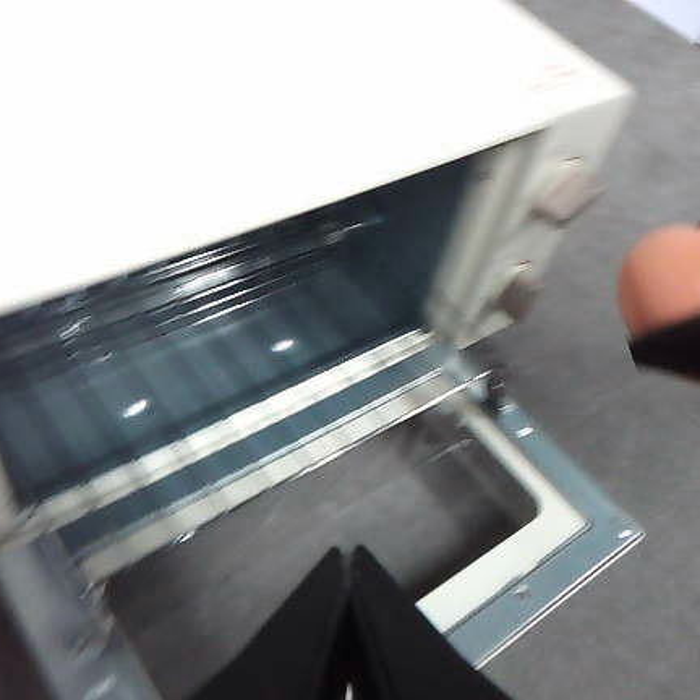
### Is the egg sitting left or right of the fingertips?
Right!

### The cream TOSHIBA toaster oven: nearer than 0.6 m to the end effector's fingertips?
yes

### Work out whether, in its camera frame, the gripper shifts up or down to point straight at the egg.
Looks like up.

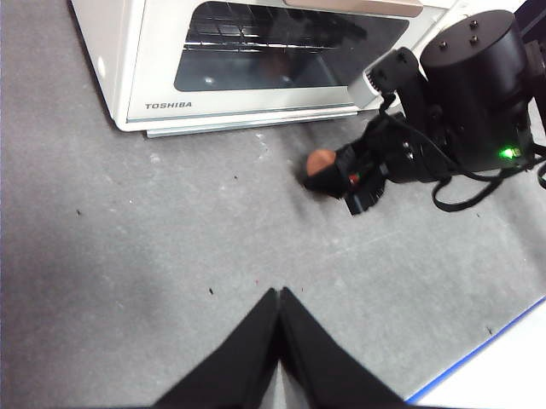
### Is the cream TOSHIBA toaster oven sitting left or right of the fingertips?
Left!

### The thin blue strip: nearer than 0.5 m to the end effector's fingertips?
yes

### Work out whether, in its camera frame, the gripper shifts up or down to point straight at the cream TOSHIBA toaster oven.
Looks like up.

